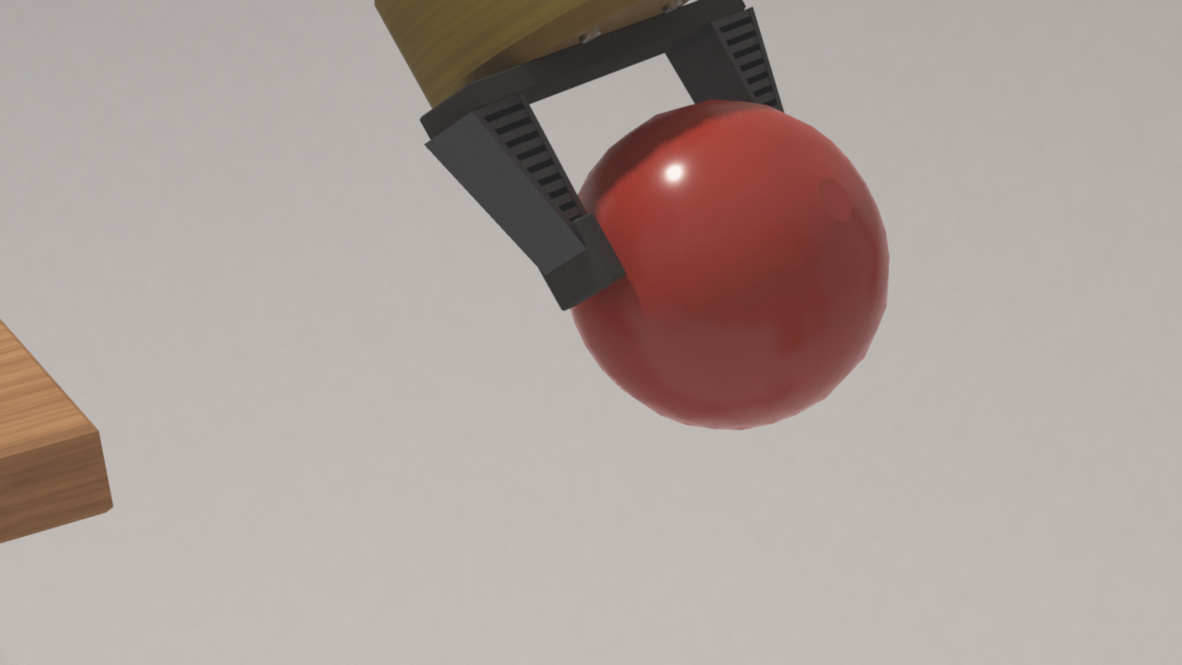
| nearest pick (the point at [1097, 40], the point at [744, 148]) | point at [744, 148] |
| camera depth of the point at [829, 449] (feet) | 8 |
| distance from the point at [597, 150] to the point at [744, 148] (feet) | 7 |
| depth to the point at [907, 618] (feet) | 7 |
